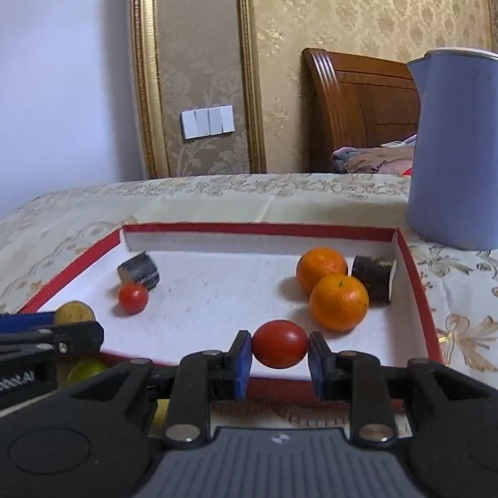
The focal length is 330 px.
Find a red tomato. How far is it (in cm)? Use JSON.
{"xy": [280, 344], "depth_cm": 13.3}
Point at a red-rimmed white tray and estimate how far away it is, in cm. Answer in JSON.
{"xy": [226, 278], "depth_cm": 30.8}
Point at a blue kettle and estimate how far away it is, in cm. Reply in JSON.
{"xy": [469, 180], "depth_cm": 31.2}
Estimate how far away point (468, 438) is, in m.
0.049
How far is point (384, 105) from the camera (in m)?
1.262
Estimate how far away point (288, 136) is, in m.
1.178
